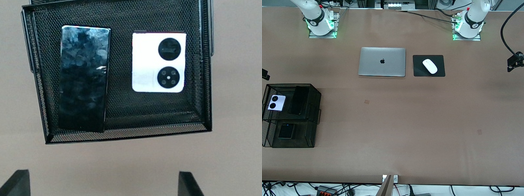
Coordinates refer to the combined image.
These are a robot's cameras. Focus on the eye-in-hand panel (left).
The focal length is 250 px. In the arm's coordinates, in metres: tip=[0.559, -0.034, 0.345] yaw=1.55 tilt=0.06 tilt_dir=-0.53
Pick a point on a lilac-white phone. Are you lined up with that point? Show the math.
Lilac-white phone: pixel (160, 62)
Spot straight below the gripper: (120, 85)
Offset right in the image ≈ 0.060 m
Offset up in the image ≈ 0.057 m
Image right, in the arm's axes = (cos(yaw), sin(yaw)) = (cos(1.55), sin(1.55)) = (0.021, 1.000)
Image up, in the arm's axes = (-sin(yaw), cos(yaw)) = (-1.000, 0.021)
Move = offset right · image right + offset up · image up = 0.060 · (0.021, 1.000) + 0.057 · (-1.000, 0.021) = (-0.056, 0.061) m
Goal = tip + move = (0.559, -0.034) + (-0.056, 0.061) = (0.503, 0.027) m
Length of the move = √((-0.056)² + 0.061²) = 0.083 m
Lined up (within 0.02 m)? 0.083 ≥ 0.02, so no
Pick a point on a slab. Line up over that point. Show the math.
Slab: pixel (83, 78)
Spot straight below the gripper: (120, 85)
Offset right in the image ≈ -0.050 m
Offset up in the image ≈ 0.034 m
Image right, in the arm's axes = (cos(yaw), sin(yaw)) = (cos(1.55), sin(1.55)) = (0.021, 1.000)
Image up, in the arm's axes = (-sin(yaw), cos(yaw)) = (-1.000, 0.021)
Move = offset right · image right + offset up · image up = -0.050 · (0.021, 1.000) + 0.034 · (-1.000, 0.021) = (-0.035, -0.049) m
Goal = tip + move = (0.559, -0.034) + (-0.035, -0.049) = (0.524, -0.083) m
Length of the move = √((-0.035)² + (-0.049)²) = 0.060 m
Already lined up (within 0.02 m)? 0.060 ≥ 0.02, so no
